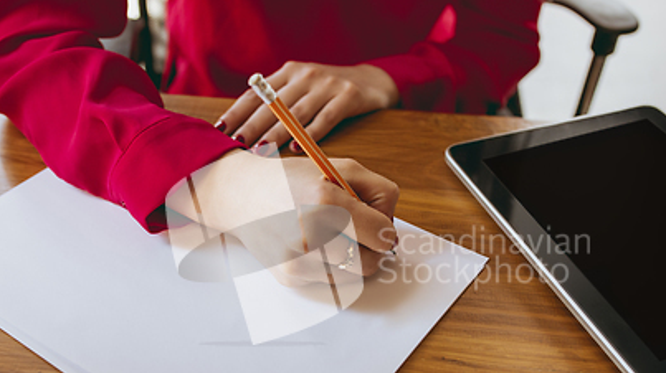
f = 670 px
Q1. What's the distance to the pencil seen at (298, 132) from the camera position?
A1. 415 millimetres.

